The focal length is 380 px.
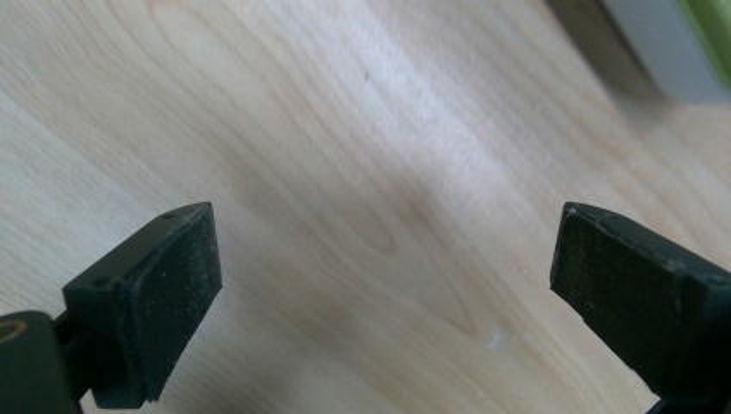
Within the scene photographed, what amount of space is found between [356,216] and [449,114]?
0.151ft

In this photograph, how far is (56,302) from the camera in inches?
4.59

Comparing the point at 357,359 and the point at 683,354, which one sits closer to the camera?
the point at 683,354

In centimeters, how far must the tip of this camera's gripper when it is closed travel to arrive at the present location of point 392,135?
3.2

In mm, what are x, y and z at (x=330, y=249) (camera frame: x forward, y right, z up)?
(128, -12, -14)

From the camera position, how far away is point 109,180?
4.35 inches

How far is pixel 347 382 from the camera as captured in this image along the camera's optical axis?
14.2 cm

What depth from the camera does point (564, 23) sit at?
0.124m

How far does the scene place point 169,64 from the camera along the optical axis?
10.7 cm

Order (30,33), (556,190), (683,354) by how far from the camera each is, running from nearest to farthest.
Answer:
(683,354) → (30,33) → (556,190)

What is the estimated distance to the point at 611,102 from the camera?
0.437 ft

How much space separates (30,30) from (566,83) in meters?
0.161

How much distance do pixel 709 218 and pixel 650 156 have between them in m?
0.040

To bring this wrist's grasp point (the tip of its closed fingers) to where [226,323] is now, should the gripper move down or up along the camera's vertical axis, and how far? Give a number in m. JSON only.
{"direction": "down", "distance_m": 0.033}

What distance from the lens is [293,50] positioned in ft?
0.368

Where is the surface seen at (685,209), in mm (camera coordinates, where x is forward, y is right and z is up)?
(147, 127, -1)

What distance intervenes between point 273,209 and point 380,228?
0.036 meters

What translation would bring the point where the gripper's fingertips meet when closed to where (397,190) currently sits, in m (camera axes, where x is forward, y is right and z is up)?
(0.015, 0.002, 0.012)

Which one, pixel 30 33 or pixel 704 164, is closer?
pixel 30 33

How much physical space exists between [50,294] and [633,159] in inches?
8.06

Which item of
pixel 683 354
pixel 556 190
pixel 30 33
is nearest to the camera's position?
pixel 683 354

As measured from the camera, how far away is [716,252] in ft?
0.507

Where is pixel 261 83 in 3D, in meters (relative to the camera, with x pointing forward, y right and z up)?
(0.112, -0.031, 0.037)

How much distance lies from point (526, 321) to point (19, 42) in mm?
187

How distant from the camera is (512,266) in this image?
0.142 metres

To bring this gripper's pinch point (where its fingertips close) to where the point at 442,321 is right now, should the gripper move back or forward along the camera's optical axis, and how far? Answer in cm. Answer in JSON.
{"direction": "forward", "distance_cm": 3.0}

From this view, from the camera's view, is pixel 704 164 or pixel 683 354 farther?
pixel 704 164
